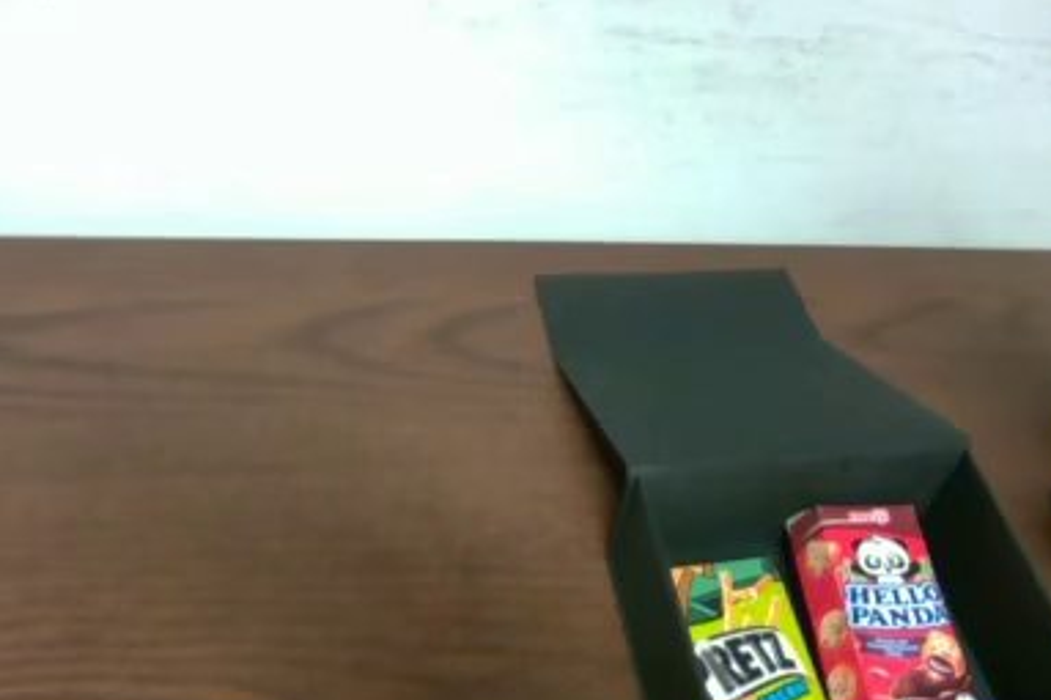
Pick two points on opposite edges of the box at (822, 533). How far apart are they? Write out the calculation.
Actual size ≈ 21.1 cm
Endpoints: (615, 587), (990, 491)
Size in the image = √((990 - 615)² + (587 - 491)²) = 387 px
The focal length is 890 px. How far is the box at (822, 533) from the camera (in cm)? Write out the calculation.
Depth = focal length · actual size / size in the image = 890 · 21.1 / 387 = 48.5 cm
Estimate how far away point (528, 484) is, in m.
0.534
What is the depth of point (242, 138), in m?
0.599
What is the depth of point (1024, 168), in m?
0.734
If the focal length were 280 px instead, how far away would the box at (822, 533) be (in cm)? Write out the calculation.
Depth = focal length · actual size / size in the image = 280 · 21.1 / 387 = 15.3 cm
